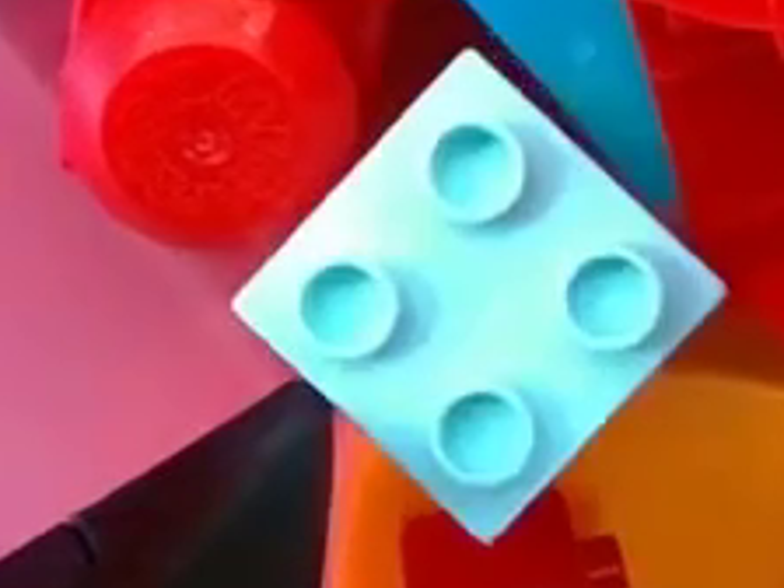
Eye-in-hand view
Teleop here, how wide is the pale blue studded brick seen at (481,295) so I can set the jaws in centimetres? A rough figure will do.
3
